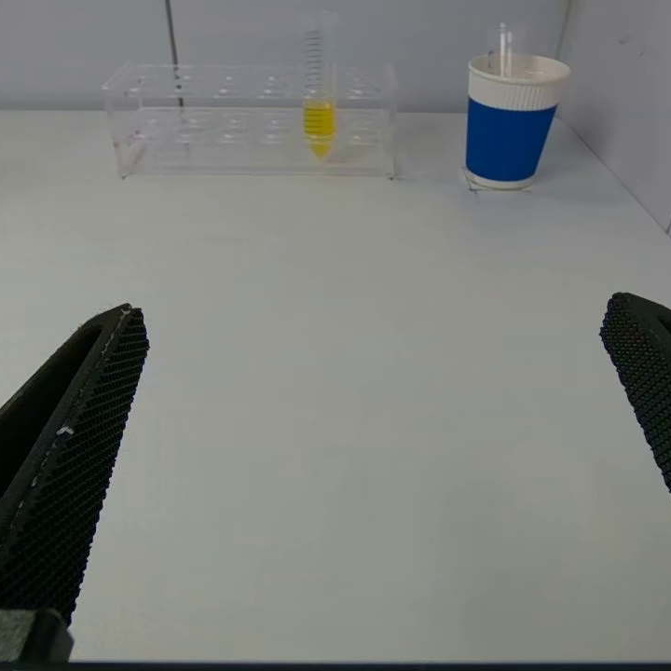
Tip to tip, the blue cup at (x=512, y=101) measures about 0.107 m.
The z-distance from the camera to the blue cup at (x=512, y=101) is 0.453 m.
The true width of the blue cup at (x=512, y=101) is 0.064 m.
